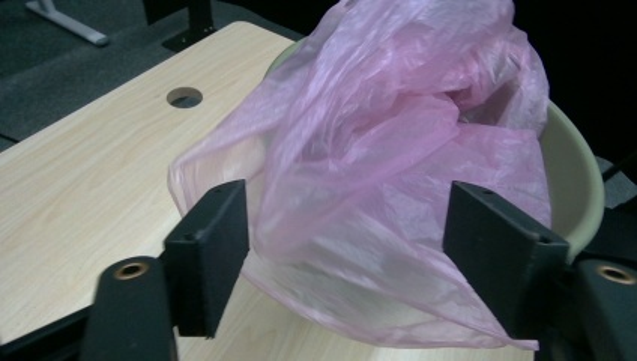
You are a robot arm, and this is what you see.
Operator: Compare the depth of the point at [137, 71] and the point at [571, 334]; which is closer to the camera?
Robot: the point at [571, 334]
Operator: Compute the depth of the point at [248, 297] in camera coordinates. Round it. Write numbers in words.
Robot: thirty-one centimetres
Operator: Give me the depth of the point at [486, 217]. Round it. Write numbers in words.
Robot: eight centimetres
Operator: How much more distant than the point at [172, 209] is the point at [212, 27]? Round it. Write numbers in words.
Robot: one hundred thirty-two centimetres
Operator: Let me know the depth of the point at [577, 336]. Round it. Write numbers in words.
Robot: six centimetres
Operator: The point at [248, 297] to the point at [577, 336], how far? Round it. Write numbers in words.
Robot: twenty-nine centimetres
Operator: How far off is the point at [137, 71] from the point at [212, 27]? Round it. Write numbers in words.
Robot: forty-four centimetres
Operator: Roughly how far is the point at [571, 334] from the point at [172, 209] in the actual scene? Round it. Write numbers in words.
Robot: thirty-six centimetres
